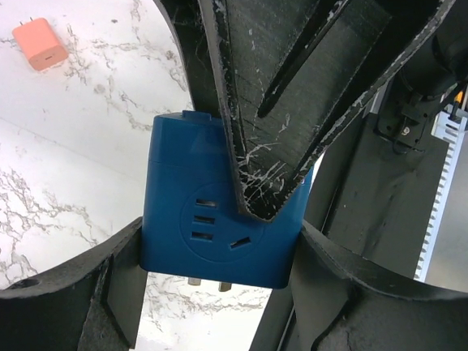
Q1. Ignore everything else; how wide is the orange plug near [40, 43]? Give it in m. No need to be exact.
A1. Around 0.04 m across.

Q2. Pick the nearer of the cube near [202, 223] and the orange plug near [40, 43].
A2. The cube is closest.

